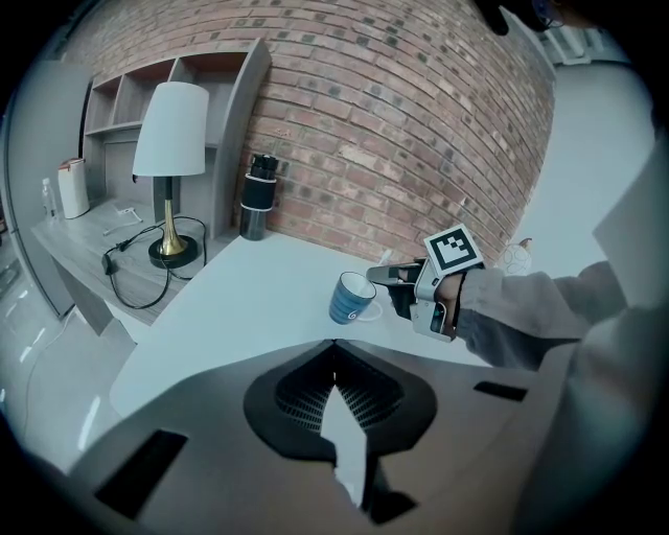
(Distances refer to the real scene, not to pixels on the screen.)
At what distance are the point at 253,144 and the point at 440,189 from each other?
0.68m

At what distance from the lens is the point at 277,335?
0.825 ft

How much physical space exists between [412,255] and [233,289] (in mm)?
666

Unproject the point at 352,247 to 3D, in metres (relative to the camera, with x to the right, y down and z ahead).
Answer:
(0.075, -0.075, 0.615)

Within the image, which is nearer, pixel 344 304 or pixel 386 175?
pixel 344 304

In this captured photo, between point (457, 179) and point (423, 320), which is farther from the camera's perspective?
point (457, 179)

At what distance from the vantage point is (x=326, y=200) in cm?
51.3

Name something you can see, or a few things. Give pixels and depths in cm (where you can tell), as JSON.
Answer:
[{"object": "blue cup", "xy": [353, 297], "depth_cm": 26.3}, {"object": "black flask", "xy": [255, 196], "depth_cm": 37.9}, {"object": "white-shaded lamp", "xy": [170, 157]}]

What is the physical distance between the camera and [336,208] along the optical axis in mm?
530

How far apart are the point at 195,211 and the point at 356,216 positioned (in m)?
0.58

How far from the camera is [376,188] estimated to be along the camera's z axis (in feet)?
1.64

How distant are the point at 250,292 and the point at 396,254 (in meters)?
0.57

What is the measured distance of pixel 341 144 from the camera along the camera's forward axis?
1.378 feet

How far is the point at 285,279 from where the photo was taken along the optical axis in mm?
378

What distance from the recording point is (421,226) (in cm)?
57.9

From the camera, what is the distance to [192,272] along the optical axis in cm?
29.6

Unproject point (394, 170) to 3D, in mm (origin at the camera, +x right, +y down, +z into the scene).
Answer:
(205, -323, 467)

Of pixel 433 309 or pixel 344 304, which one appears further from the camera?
pixel 344 304
